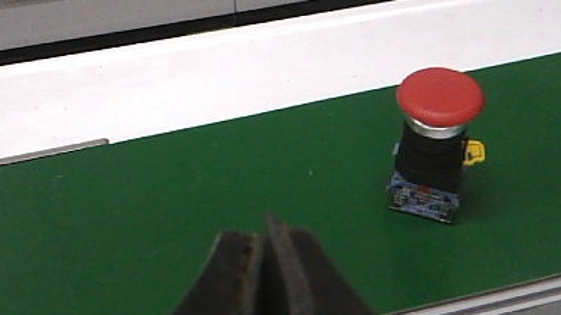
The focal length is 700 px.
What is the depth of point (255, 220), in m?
0.369
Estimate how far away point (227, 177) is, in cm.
39.1
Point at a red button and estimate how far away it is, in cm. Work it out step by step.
Position in the image: (442, 97)
Endpoints: (397, 97), (484, 97)
Span in pixels = 484 − 397 = 87 px
Actual span ≈ 3.8 cm
Distance = focal length × actual span ÷ span in pixels = 700 × 3.8 ÷ 87 = 30.6 cm
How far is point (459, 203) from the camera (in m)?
0.365
